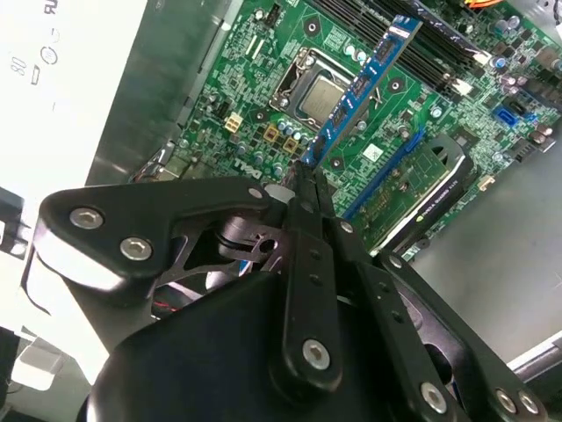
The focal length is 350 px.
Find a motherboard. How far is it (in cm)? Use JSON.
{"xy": [469, 96], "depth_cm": 26.0}
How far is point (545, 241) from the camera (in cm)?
22.3
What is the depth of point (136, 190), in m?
0.09
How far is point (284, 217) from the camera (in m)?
0.12
